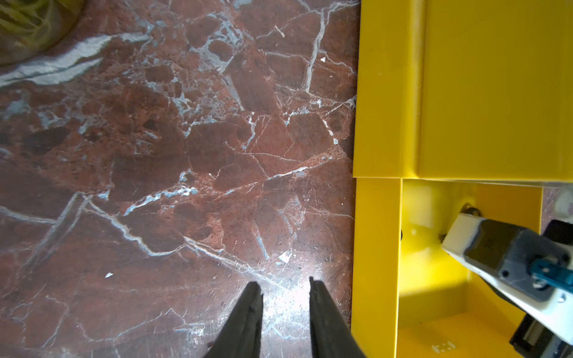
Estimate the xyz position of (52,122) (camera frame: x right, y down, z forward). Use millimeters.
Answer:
(-168, -38, 145)

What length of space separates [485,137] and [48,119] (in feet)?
0.902

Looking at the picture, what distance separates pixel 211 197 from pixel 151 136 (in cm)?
6.6

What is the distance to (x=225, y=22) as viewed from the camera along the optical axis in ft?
0.583

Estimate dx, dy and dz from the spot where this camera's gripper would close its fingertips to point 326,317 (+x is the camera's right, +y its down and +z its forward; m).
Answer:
(0.014, -0.005, -0.025)

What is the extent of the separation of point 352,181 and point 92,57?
24.3 cm

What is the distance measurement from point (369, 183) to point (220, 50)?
0.571 ft

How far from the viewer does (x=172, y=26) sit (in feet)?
0.545

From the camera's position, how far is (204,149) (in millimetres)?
173

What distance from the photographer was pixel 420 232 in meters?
0.237

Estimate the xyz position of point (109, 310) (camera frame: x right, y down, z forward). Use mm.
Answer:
(-135, 96, 155)

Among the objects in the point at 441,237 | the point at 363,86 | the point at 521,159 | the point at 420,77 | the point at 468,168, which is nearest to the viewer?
the point at 521,159

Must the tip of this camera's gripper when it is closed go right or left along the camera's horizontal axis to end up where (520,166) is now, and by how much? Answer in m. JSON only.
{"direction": "right", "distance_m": 0.102}

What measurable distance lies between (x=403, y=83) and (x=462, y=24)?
0.040 metres

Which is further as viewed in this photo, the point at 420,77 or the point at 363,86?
the point at 363,86

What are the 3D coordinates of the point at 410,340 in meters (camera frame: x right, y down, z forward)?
(0.135, 0.163, 0.215)

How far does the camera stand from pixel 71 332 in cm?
14.8

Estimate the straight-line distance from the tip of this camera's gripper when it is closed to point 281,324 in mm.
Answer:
128

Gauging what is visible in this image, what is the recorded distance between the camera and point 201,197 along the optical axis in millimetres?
173

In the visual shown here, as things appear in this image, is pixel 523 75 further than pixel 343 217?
No

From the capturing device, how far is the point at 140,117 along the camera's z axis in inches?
6.30

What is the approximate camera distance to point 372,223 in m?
0.180

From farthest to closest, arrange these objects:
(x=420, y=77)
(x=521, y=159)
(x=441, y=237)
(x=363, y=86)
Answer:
(x=441, y=237) → (x=363, y=86) → (x=420, y=77) → (x=521, y=159)

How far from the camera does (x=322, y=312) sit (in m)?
0.072

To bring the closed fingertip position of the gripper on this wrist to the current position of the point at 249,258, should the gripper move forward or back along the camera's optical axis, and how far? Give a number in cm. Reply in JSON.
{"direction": "forward", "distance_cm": 8.9}

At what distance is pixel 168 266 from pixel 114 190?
0.230 feet

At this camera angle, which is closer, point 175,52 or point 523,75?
point 523,75
